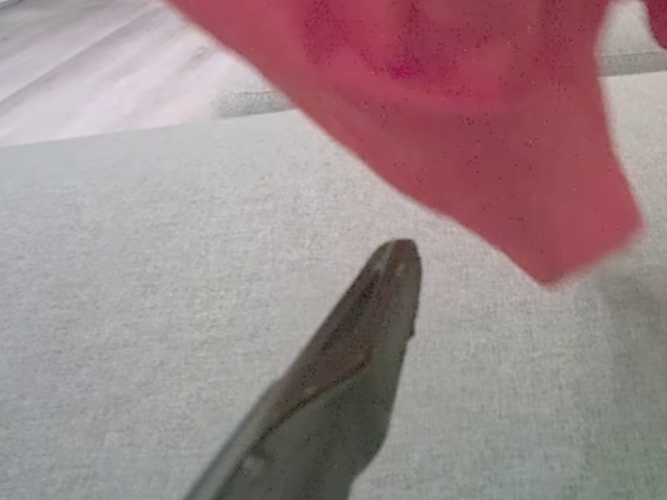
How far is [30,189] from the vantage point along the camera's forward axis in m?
0.459

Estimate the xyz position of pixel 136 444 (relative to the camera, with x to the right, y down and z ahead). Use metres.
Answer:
(-0.062, 0.063, 0.263)

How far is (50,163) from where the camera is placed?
0.498m

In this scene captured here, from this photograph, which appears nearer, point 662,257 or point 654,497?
point 654,497

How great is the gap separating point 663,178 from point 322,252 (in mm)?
171

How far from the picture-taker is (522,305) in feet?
0.888

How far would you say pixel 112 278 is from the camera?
1.140 ft

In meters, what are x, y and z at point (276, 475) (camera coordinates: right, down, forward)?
(-0.005, 0.022, 0.076)

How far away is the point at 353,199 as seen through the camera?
0.362 metres

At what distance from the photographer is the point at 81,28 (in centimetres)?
271.6

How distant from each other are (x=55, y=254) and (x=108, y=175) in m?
0.089

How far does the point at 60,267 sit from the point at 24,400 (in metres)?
0.087

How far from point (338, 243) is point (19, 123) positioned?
1.748 m

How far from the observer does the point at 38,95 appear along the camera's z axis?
209.2 cm

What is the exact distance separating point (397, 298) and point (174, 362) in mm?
204

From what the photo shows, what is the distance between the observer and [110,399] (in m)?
0.283

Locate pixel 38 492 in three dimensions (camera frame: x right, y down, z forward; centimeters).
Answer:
(-8.9, 7.6, 26.0)

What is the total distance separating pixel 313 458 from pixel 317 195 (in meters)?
0.299

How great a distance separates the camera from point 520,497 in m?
0.211
